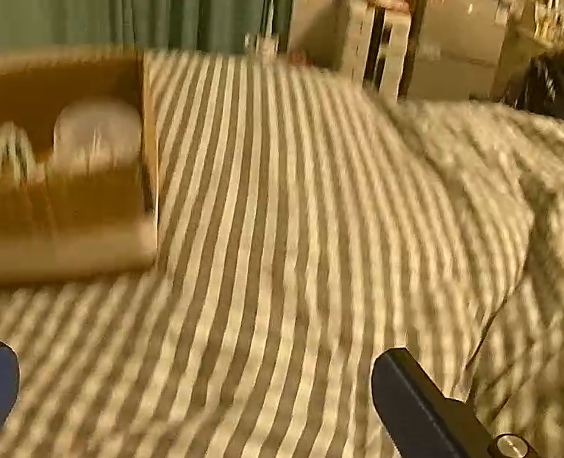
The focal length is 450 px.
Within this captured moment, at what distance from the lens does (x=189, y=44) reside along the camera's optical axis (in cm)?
218.1

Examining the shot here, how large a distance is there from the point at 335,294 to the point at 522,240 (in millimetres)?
225

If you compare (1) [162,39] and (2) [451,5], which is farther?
(1) [162,39]

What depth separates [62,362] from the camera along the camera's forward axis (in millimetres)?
261

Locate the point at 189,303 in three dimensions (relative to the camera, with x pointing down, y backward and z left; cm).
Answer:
(5.3, -30.9, 6.4)

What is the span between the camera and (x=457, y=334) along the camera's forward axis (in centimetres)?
32.9

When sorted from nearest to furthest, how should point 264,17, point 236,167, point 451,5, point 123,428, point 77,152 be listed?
1. point 123,428
2. point 77,152
3. point 236,167
4. point 451,5
5. point 264,17

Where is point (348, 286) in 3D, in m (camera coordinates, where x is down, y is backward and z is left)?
(0.044, -0.347, -0.052)

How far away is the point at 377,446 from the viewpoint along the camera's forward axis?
253 mm

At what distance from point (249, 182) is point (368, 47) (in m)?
1.505

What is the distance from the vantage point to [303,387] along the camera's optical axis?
27.4 cm

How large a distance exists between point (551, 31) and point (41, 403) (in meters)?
2.337

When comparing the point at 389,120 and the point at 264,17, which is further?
the point at 264,17

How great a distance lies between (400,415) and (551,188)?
482 mm

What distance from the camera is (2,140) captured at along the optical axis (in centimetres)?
33.7

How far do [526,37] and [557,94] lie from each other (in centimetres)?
89.1

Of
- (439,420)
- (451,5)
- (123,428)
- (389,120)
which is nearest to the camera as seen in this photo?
(439,420)

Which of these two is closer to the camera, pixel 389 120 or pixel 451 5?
pixel 389 120

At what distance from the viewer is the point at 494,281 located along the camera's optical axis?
1.248 ft

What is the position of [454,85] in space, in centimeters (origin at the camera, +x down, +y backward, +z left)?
(-60.1, -179.9, -76.7)

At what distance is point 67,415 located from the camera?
9.06 inches

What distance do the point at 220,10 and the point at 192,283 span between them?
6.861 ft

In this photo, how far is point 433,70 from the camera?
1769 mm
